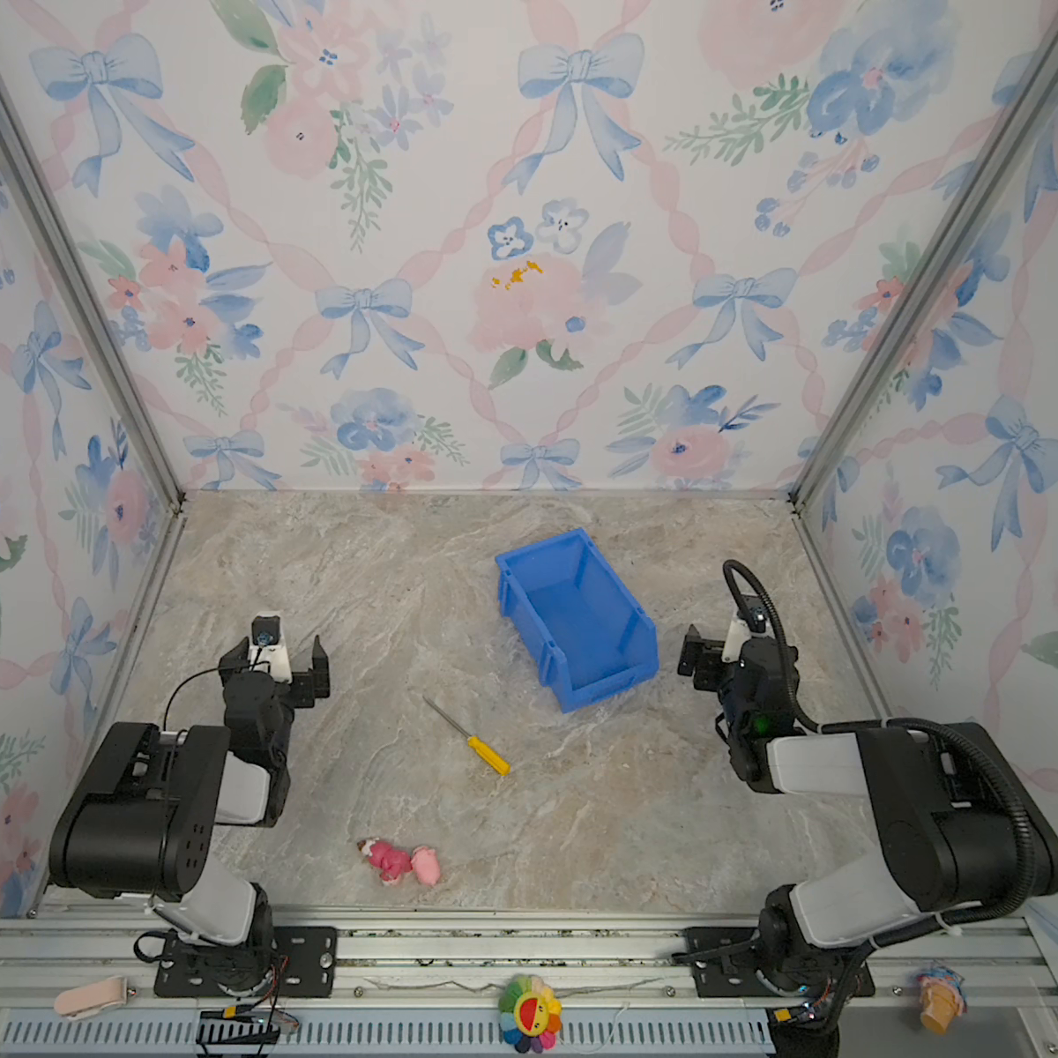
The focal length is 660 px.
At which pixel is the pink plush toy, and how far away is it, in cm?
(391, 863), 79.3 cm
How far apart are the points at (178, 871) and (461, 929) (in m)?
0.453
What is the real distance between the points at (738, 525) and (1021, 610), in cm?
44.5
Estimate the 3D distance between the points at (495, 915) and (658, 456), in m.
0.805
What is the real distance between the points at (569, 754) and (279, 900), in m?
0.418
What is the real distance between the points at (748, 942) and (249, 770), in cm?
60.4
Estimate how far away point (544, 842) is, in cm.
84.5
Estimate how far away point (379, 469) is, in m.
1.218
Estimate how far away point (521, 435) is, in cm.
117.0
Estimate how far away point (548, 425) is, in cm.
115.2
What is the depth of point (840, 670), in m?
1.000
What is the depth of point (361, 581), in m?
1.102
